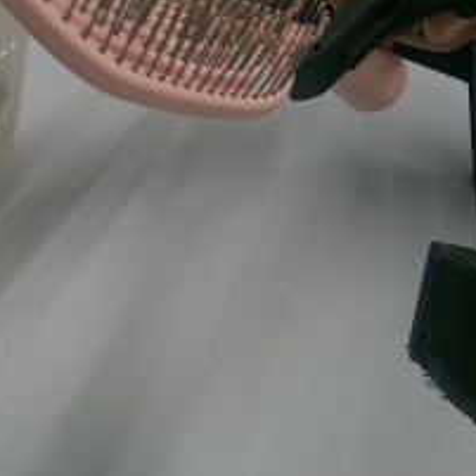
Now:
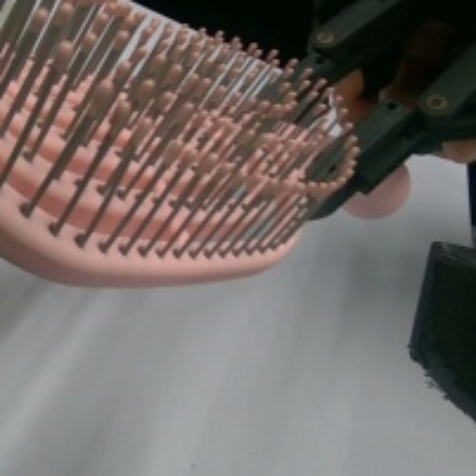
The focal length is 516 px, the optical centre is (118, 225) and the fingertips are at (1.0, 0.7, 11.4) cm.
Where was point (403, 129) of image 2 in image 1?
[379, 11]
